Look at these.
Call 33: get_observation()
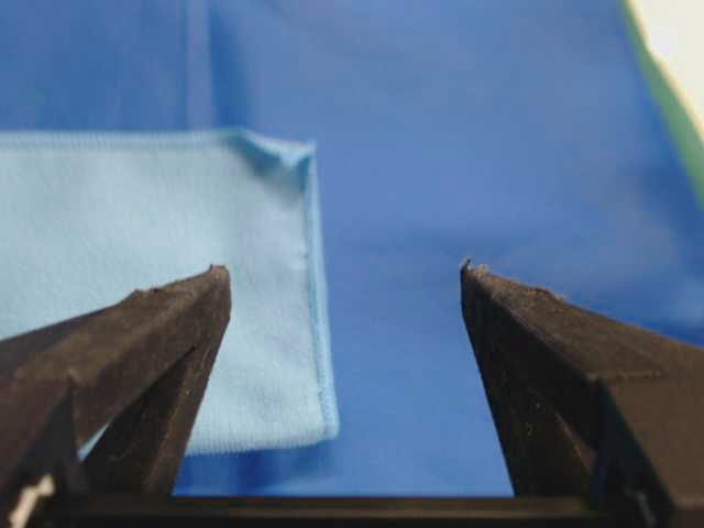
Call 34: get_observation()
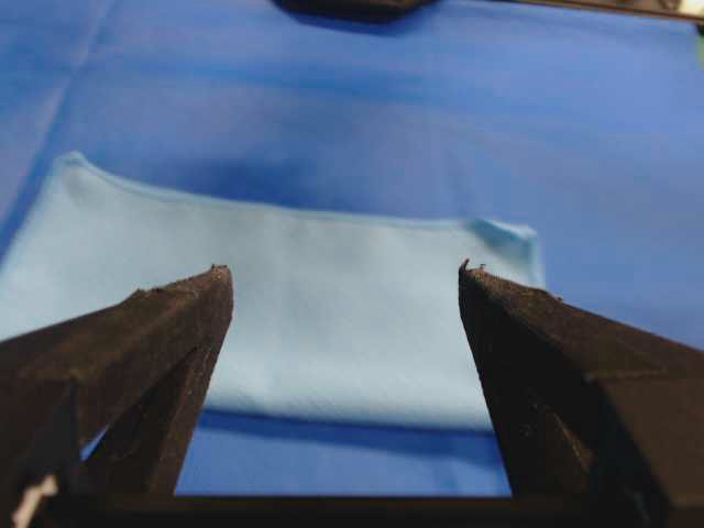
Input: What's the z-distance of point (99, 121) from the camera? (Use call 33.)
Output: Looks like 32.6 cm.
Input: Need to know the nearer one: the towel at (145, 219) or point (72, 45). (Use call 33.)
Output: That's the towel at (145, 219).
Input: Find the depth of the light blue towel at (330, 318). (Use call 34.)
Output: 36.6 cm, roughly.
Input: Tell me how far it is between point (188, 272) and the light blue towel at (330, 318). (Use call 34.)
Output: 8.9 cm
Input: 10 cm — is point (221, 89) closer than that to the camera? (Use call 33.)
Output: no
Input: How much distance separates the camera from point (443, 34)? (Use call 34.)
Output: 61.4 cm.
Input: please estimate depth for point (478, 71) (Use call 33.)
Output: 38.2 cm.
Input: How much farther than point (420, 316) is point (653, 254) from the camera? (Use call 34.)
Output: Close to 7.5 cm.
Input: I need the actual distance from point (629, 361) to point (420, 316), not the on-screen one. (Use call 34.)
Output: About 27.2 cm, straight-line.
